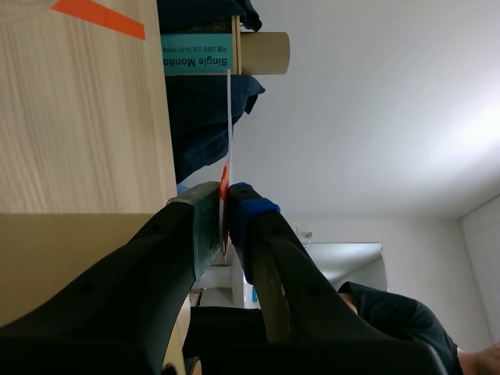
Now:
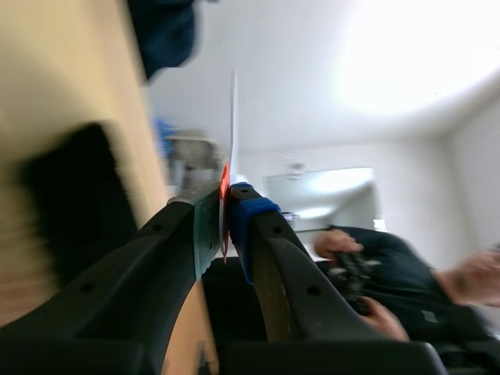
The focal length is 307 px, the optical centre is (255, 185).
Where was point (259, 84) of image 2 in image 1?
[276, 159]
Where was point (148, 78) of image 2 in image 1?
[180, 177]
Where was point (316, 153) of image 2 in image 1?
[324, 224]
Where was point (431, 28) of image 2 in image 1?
[443, 128]
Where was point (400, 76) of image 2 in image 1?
[411, 164]
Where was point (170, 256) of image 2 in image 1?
on the gripper
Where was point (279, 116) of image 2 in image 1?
[291, 188]
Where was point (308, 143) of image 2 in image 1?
[318, 213]
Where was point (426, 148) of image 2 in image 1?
[435, 229]
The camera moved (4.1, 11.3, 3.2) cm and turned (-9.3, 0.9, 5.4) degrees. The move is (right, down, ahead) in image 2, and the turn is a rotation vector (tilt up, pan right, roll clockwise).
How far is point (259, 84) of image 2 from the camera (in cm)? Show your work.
Same point in image 1: (276, 159)
Lens distortion: small
Without the rotation = (276, 159) rotated by (9.3, -0.9, -5.4) degrees = (267, 106)
Disparity in y = 106 − 84 = 22 px
Pixels from centre = 106 − 185 = -79 px
Depth = (focal length × move down − pixels from centre × move ahead) ÷ disparity = (307 × 11.3 − (-79) × 3.2) ÷ 22 = (3469.1 − (-252.8)) ÷ 22 = 3721.9 ÷ 22 = 169.2 cm
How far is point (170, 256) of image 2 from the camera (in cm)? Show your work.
Same point in image 1: it moves with the camera, so can't triangulate
Depth by eye ≈ 8.4 cm
